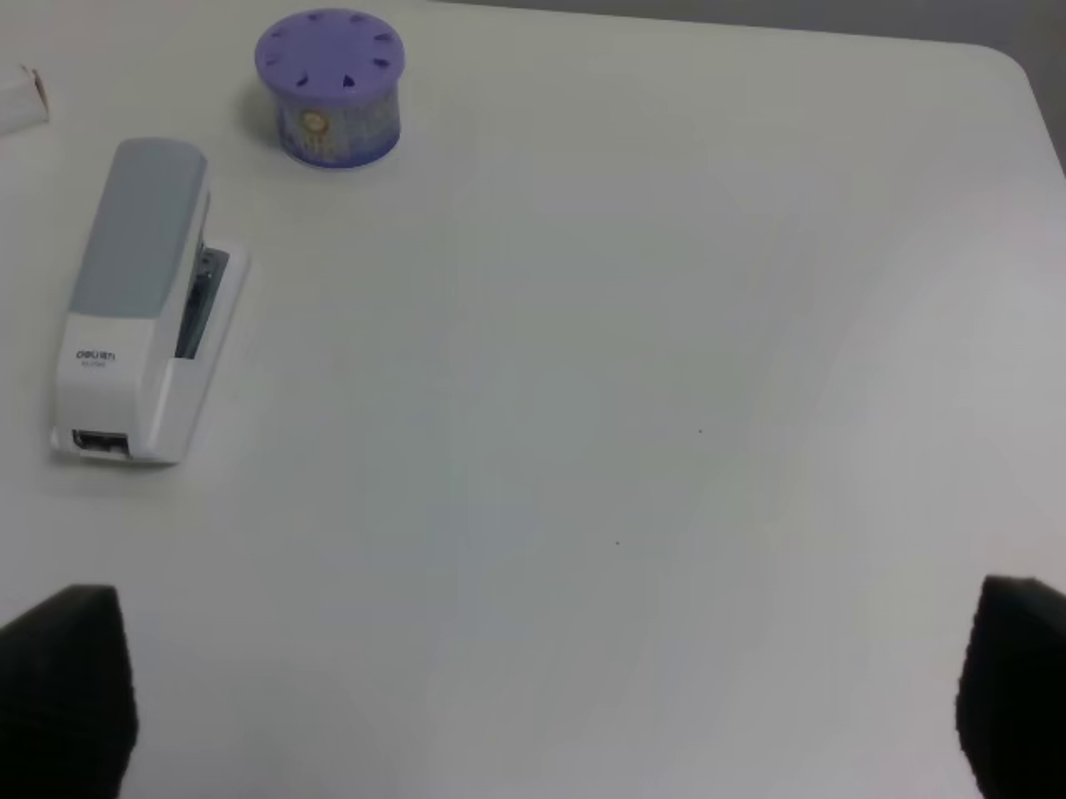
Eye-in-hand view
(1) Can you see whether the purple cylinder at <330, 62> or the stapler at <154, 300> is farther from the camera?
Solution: The farther one is the purple cylinder.
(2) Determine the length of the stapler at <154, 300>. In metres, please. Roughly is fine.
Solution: around 0.13 metres
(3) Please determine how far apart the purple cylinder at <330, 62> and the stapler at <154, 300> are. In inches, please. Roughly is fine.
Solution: Straight line: 7 inches.
